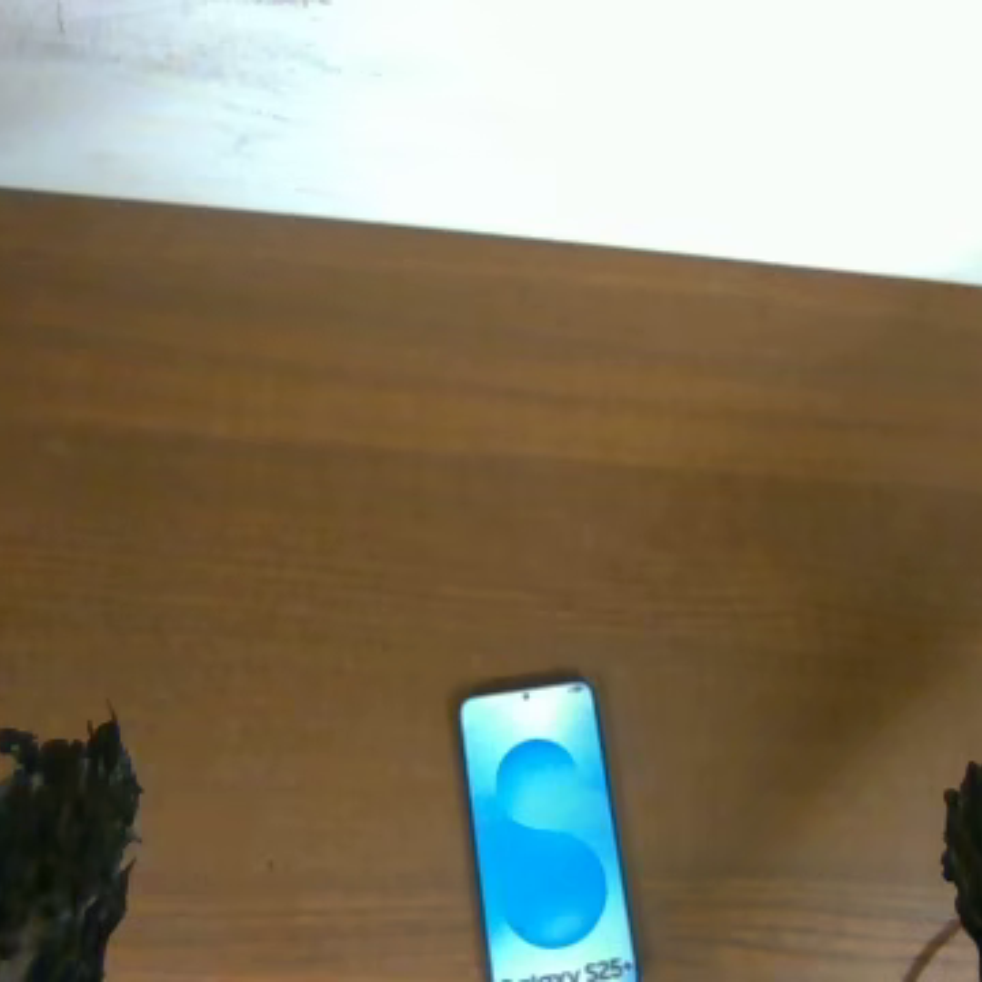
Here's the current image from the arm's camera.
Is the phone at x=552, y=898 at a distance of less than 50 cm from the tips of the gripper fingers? Yes
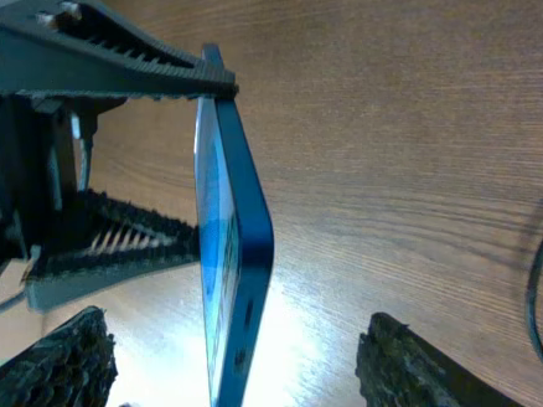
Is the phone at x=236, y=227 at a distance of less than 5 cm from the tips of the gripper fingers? Yes
